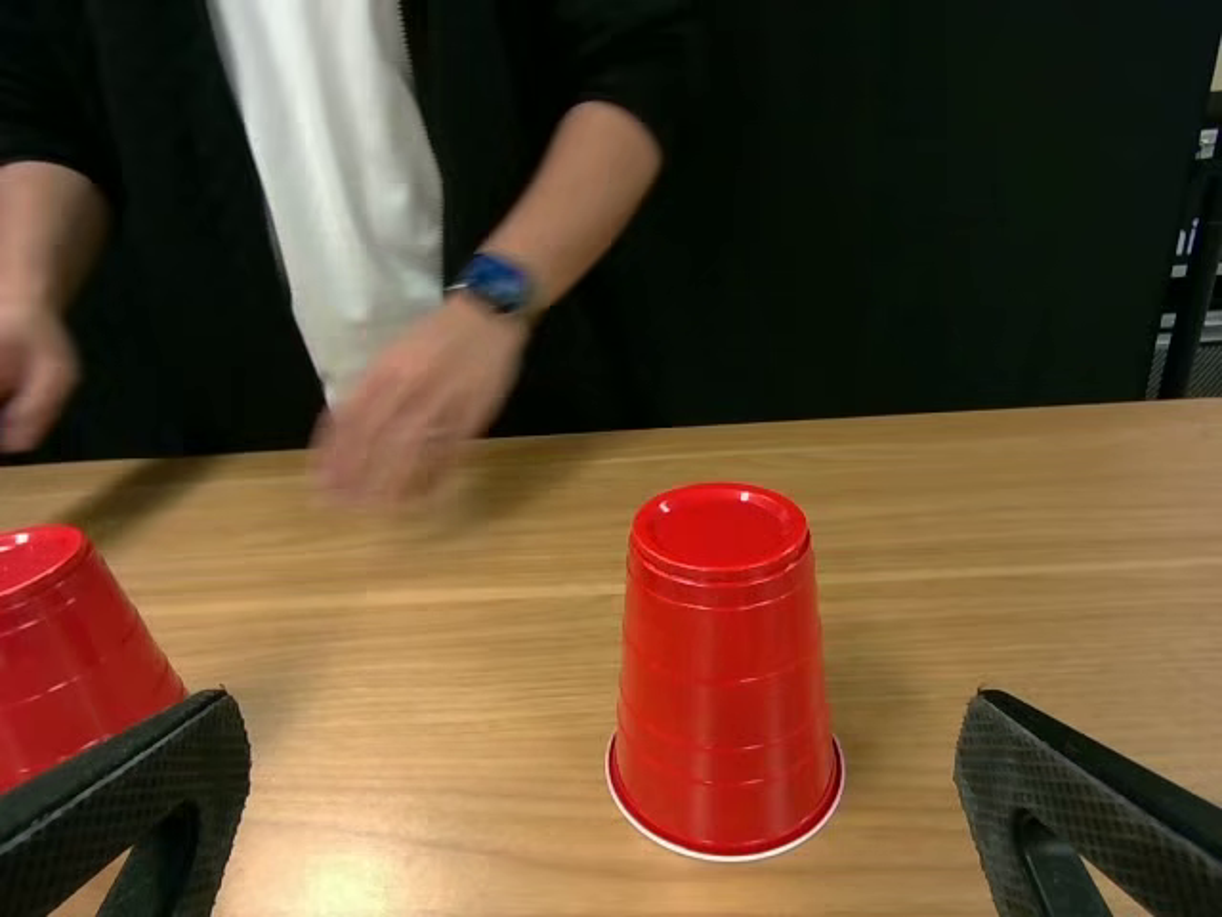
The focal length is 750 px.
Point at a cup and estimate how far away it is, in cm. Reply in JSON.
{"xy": [722, 759], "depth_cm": 25.8}
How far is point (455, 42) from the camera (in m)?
0.551
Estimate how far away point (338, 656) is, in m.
0.396
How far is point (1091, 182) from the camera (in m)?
0.788
